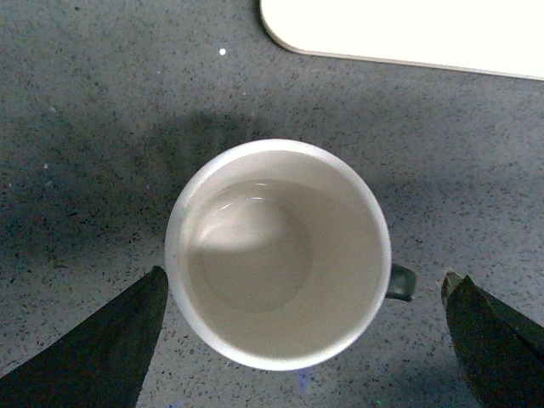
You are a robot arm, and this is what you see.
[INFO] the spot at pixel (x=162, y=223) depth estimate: 20.3 cm.
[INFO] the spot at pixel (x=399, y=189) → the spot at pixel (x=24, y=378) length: 22.7 cm.
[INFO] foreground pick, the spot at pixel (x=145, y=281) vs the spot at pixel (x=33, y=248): The spot at pixel (x=145, y=281).
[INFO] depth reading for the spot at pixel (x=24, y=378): 6.0 cm.
